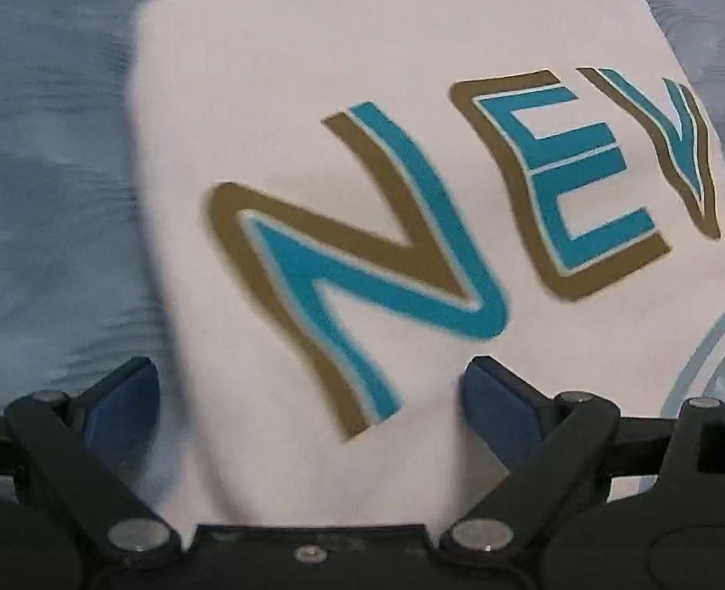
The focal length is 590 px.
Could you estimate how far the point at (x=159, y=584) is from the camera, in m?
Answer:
The depth is 0.055 m.
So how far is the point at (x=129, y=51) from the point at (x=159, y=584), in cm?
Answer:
Just about 21.0 cm.
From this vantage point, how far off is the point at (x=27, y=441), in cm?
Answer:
Roughly 7.9 cm from the viewpoint.
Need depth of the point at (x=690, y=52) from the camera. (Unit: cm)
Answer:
Roughly 30.8 cm.
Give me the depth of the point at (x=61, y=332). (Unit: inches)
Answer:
I'd estimate 6.0 in.
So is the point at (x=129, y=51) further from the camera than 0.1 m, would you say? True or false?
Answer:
true
